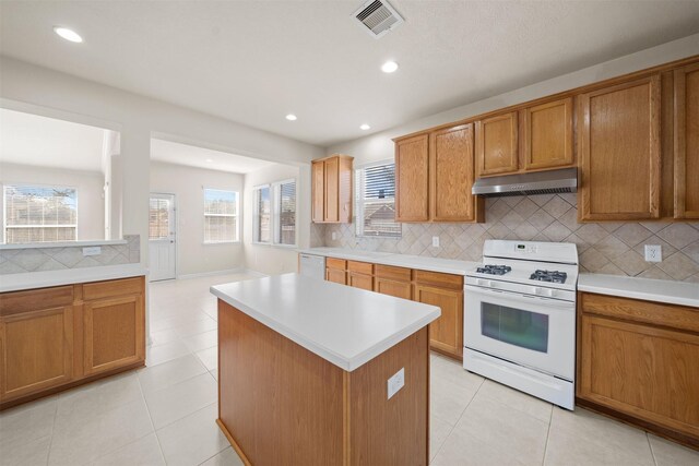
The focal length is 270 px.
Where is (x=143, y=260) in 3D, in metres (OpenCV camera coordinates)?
(-2.22, 0.29, 2.89)

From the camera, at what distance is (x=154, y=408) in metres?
2.00

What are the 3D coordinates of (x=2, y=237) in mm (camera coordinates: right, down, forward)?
(-7477, 94, 5789)

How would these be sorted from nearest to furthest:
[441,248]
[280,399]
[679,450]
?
[280,399] → [679,450] → [441,248]

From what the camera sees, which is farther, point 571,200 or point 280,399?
point 571,200

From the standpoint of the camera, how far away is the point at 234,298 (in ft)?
4.84

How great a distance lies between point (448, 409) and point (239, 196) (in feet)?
23.2

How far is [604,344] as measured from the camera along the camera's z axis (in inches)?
74.0

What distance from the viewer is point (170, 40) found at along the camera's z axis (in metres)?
2.06

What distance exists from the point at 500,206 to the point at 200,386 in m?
3.36

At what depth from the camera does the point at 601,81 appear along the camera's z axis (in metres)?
2.13

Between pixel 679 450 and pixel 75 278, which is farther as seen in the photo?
pixel 75 278

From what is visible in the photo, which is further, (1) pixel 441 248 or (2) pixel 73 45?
(1) pixel 441 248

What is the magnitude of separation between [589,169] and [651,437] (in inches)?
74.2

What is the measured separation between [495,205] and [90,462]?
374 cm

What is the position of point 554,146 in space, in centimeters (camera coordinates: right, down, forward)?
(178, -75, 233)

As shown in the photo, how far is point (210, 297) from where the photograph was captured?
4.88 m

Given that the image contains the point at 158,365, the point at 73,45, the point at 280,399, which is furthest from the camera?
the point at 158,365

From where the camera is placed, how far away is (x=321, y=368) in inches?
40.0

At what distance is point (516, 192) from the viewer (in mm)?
2598

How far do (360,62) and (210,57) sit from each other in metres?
1.27

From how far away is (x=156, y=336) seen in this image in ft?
10.5

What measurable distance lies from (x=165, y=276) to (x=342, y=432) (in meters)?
6.76
